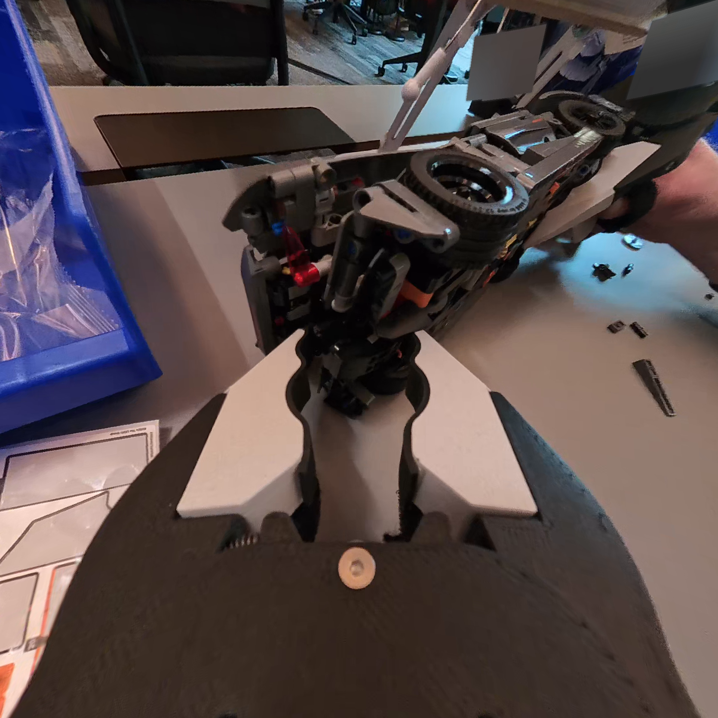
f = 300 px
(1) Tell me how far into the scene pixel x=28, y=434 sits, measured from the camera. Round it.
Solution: Roughly 0.15 m.
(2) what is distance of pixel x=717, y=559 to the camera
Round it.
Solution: Roughly 0.18 m.
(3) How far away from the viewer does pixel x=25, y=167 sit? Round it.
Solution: Roughly 0.21 m.
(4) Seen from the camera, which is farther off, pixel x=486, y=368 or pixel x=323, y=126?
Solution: Pixel x=323, y=126.
